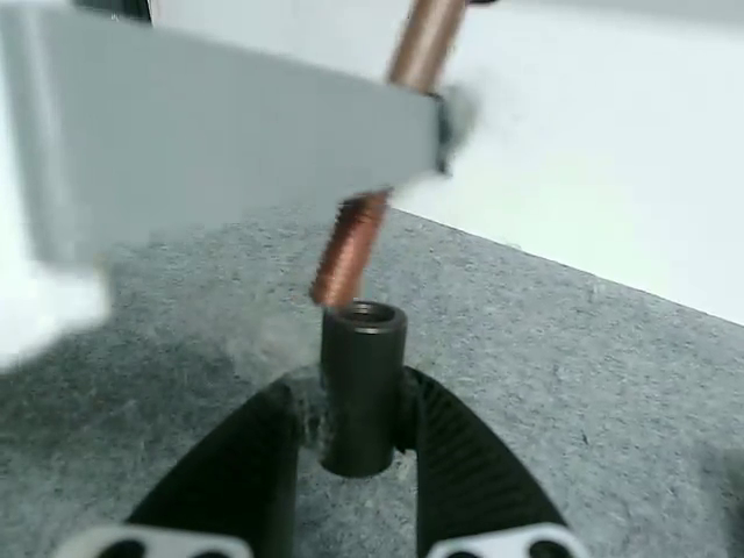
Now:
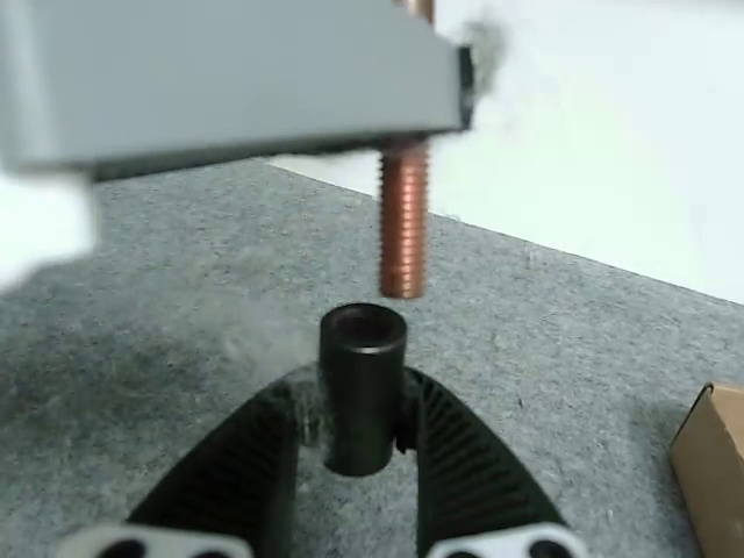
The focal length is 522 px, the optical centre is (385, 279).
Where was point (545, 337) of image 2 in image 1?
[610, 374]
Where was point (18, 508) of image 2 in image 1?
[91, 505]
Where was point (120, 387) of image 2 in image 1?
[190, 394]
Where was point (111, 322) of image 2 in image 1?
[183, 330]
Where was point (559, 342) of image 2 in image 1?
[624, 379]
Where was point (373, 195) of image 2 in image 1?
[435, 221]
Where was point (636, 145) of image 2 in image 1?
[711, 182]
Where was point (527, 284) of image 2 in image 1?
[590, 318]
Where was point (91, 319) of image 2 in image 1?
[165, 326]
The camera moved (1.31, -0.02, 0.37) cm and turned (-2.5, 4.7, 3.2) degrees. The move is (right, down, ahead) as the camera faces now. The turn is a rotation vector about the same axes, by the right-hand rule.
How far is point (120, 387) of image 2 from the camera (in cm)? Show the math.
In image 1: (190, 394)
Lens distortion: small
With the camera's turn undone = (190, 394) rotated by (2.5, -4.7, -3.2) degrees = (148, 386)
Shift in x = 148 − 120 = 28 px
Pixels from centre = 148 − 385 = -237 px
Depth = (focal length × move right − pixels from centre × move ahead) ÷ shift = (522 × 1.31 − (-237) × 0.37) ÷ 28 = (683.82 − (-87.69)) ÷ 28 = 771.51 ÷ 28 = 27.6 cm
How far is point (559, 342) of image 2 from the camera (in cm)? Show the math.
In image 1: (624, 379)
Lens distortion: small
With the camera's turn undone = (624, 379) rotated by (2.5, -4.7, -3.2) degrees = (577, 341)
Shift in x = 577 − 559 = 18 px
Pixels from centre = 577 − 385 = 192 px
Depth = (focal length × move right − pixels from centre × move ahead) ÷ shift = (522 × 1.31 − 192 × 0.37) ÷ 18 = (683.82 − 71.04) ÷ 18 = 612.78 ÷ 18 = 34.0 cm
